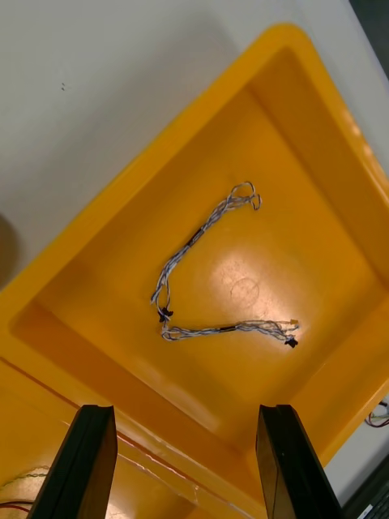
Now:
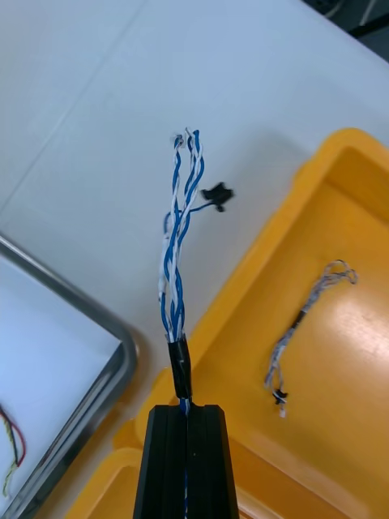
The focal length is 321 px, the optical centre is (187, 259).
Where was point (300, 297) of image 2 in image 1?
[202, 214]
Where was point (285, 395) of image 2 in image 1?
[171, 313]
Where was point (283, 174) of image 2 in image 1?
[210, 74]
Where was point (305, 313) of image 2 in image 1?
[204, 232]
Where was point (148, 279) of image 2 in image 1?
[28, 158]
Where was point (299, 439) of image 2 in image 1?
[175, 358]
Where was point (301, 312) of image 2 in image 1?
[200, 230]
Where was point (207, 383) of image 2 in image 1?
[87, 293]
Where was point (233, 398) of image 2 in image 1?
[114, 312]
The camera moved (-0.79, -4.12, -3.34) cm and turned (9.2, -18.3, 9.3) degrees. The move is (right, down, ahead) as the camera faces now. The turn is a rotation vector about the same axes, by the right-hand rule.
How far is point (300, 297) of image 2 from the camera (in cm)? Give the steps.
Same point in image 1: (202, 214)
Lens distortion: small
Corrected for the turn = (202, 214) rotated by (-9.2, 18.3, -9.3) degrees = (305, 254)
Parallax in y = 254 - 297 = -43 px
Pixels from centre = 254 - 259 = -5 px
Depth = (focal length * move down - pixels from centre * move ahead) / parallax = (321 * (-4.12) - (-5) * (-3.34)) / (-43) = (-1322.52 - 16.7) / (-43) = -1339.22 / (-43) = 31.1 cm
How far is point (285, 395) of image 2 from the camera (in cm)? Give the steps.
Same point in image 1: (171, 313)
Lens distortion: small
Corrected for the turn = (171, 313) rotated by (-9.2, 18.3, -9.3) degrees = (291, 365)
Parallax in y = 365 - 395 = -30 px
Pixels from centre = 365 - 259 = 106 px
Depth = (focal length * move down - pixels from centre * move ahead) / parallax = (321 * (-4.12) - 106 * (-3.34)) / (-30) = (-1322.52 - (-354.04)) / (-30) = -968.48 / (-30) = 32.3 cm
